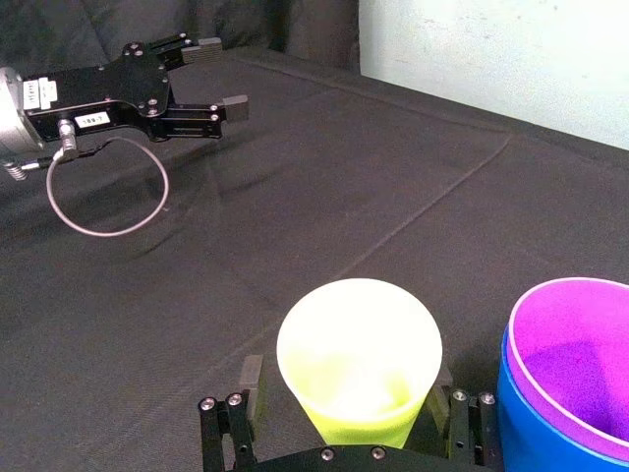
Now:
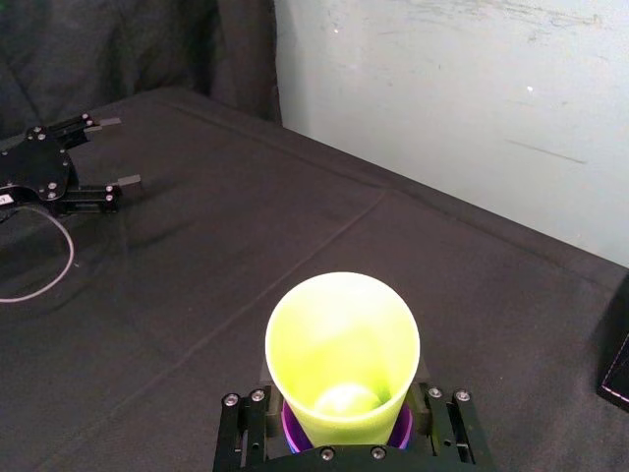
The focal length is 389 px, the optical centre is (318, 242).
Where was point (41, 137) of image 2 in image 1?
[138, 53]
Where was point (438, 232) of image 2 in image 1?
[590, 179]
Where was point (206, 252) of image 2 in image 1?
[308, 198]
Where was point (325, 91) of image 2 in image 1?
[407, 52]
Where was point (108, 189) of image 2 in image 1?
[213, 108]
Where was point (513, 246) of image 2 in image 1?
out of view
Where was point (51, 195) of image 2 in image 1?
[152, 111]
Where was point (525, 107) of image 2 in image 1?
out of view
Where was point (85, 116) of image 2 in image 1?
[182, 35]
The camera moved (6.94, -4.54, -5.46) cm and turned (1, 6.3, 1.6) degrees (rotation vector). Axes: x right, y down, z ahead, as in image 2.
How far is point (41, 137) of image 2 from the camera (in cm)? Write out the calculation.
In image 1: (138, 53)
Lens distortion: small
Corrected for the turn = (138, 53) rotated by (-1, -6.3, -1.6) degrees = (79, 56)
Disparity in y = 56 - 137 = -81 px
Pixels from centre = 56 - 242 = -186 px
Depth = (focal length * move down - pixels from centre * move ahead) / disparity = (389 * (-4.54) - (-186) * (-5.46)) / (-81) = (-1766.06 - 1015.56) / (-81) = -2781.62 / (-81) = 34.3 cm
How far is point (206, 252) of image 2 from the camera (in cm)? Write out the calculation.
In image 1: (308, 198)
Lens distortion: small
Corrected for the turn = (308, 198) rotated by (-1, -6.3, -1.6) degrees = (264, 205)
Disparity in x = 264 - 206 = 58 px
Pixels from centre = 264 - 318 = -54 px
Depth = (focal length * move right - pixels from centre * move ahead) / disparity = (389 * 6.94 - (-54) * (-5.46)) / 58 = (2699.66 - 294.84) / 58 = 2404.82 / 58 = 41.5 cm
